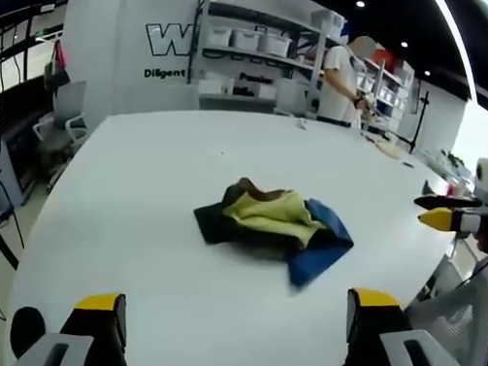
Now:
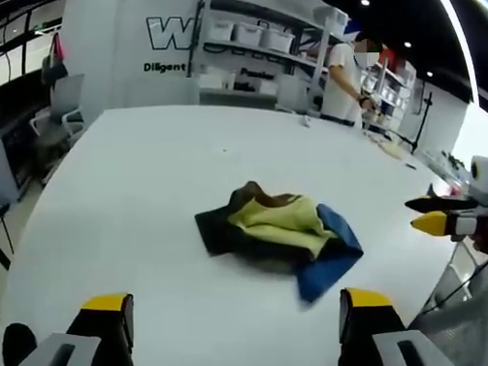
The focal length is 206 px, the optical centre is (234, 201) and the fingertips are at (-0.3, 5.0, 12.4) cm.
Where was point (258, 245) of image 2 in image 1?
[252, 235]
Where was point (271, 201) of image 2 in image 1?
[262, 195]
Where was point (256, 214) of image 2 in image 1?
[249, 207]
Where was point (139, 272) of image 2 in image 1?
[138, 265]
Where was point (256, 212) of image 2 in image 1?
[249, 205]
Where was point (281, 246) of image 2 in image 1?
[273, 235]
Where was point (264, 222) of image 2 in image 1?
[257, 214]
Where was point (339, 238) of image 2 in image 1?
[328, 229]
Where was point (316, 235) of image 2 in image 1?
[305, 225]
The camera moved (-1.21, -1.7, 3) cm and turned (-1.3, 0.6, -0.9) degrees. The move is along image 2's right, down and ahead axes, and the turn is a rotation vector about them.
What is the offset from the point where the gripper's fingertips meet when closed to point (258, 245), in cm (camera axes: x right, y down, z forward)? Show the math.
In image 1: (252, 235)
Lens distortion: small
Without the rotation = (252, 235) rotated by (1.3, -0.6, 0.9) degrees = (249, 230)
Parallax in y = 230 - 245 = -15 px
Pixels from centre = 230 - 201 = 29 px
Depth = (focal length * move down - pixels from centre * move ahead) / parallax = (206 * (-1.7) - 29 * 3) / (-15) = (-350.2 - 87) / (-15) = -437.2 / (-15) = 29.1 cm
Right of the camera = (x - centre x) * depth / focal length = (258 - 234) * 29.1 / 206 = 3.4 cm
Down from the camera = (y - centre y) * depth / focal length = (245 - 201) * 29.1 / 206 = 6.2 cm
From the fingertips = (right, down, depth) - fingertips = (3.4, 6.2, 29.1) - (-0.3, 5.0, 12.4) = (3.7, 1.2, 16.7) cm
Would closing now pinch that exact spot? no
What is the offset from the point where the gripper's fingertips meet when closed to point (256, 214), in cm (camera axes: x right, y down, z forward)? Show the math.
In image 1: (249, 207)
Lens distortion: small
Without the rotation = (249, 207) rotated by (1.3, -0.6, 0.9) degrees = (247, 203)
Parallax in y = 203 - 214 = -11 px
Pixels from centre = 203 - 201 = 2 px
Depth = (focal length * move down - pixels from centre * move ahead) / parallax = (206 * (-1.7) - 2 * 3) / (-11) = (-350.2 - 6) / (-11) = -356.2 / (-11) = 32.4 cm
Right of the camera: about 3.5 cm
Down from the camera: about 1.9 cm
From the fingertips = (right, down, depth) - fingertips = (3.5, 1.9, 32.4) - (-0.3, 5.0, 12.4) = (3.8, -3.1, 20.0) cm
Would closing now pinch that exact spot? no
